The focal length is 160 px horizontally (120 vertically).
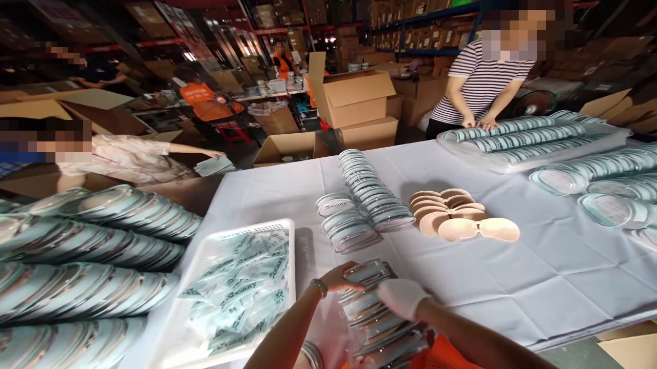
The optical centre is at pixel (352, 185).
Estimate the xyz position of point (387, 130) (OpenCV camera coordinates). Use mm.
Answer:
(403, -854, 1905)

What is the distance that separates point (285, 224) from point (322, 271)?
252mm

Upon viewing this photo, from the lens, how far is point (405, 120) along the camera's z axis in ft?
8.925

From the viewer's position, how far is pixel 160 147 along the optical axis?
3.807 ft

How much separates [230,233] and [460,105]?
1488 mm

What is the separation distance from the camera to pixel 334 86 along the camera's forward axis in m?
1.446

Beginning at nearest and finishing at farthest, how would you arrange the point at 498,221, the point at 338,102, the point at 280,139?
1. the point at 498,221
2. the point at 338,102
3. the point at 280,139

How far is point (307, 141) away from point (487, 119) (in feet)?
5.154

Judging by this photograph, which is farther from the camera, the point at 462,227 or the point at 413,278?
the point at 462,227

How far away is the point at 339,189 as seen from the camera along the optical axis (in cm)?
84.5

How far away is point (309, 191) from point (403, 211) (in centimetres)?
50.2

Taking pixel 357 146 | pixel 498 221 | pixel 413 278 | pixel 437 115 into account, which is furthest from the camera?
pixel 357 146

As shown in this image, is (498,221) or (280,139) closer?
(498,221)

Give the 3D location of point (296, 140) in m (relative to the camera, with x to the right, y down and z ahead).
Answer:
(-0.650, -0.701, 1.881)

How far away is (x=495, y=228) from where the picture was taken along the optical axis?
59.8 cm

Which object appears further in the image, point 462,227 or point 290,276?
point 462,227

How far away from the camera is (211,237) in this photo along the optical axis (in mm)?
613

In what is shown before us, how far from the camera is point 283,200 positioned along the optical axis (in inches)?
33.19

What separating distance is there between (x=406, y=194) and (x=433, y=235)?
270 mm

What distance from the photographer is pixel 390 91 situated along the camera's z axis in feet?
5.040

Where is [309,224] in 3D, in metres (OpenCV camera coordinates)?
(-0.190, 0.228, 0.721)

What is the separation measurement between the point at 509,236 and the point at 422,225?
0.313m

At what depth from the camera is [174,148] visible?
1.173 metres
